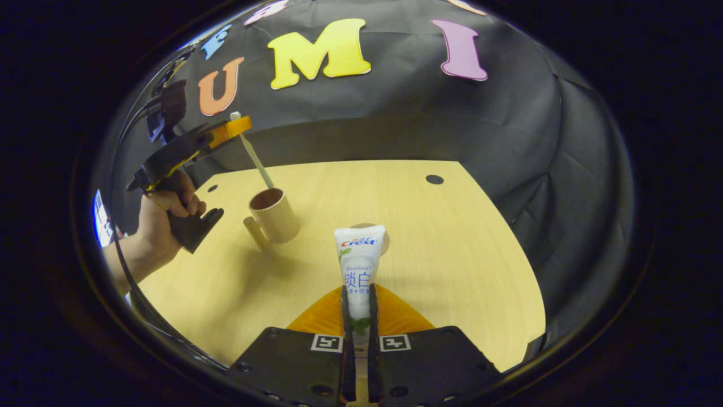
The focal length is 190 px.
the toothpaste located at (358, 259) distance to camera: 15 centimeters
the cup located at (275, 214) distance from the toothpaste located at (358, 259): 20 centimeters
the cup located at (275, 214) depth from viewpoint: 28 centimeters
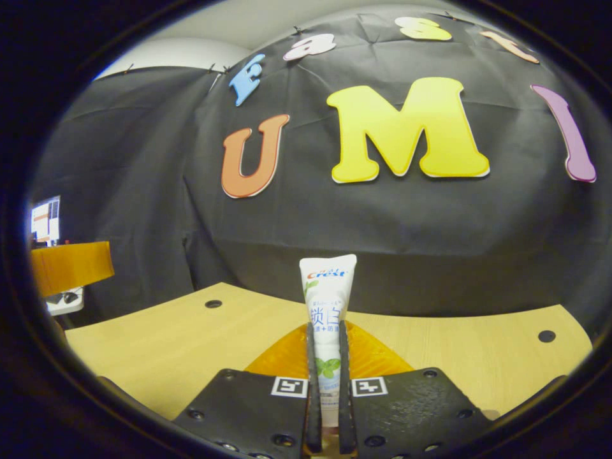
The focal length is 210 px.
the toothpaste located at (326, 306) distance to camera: 13 centimeters
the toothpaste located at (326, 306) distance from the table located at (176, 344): 38 centimeters
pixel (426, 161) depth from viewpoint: 34 centimeters
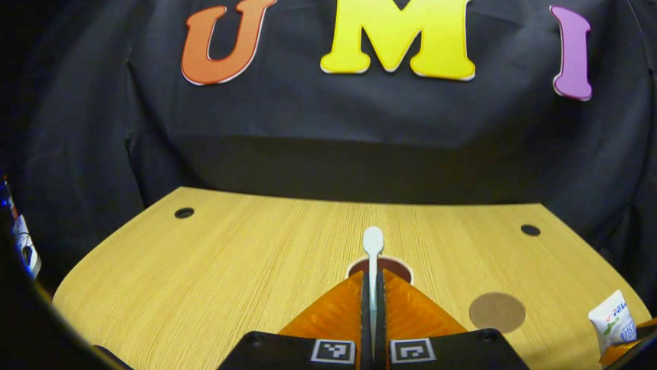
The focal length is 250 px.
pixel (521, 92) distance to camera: 39 centimeters
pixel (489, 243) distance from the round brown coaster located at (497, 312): 18 centimeters
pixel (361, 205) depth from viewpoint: 56 centimeters
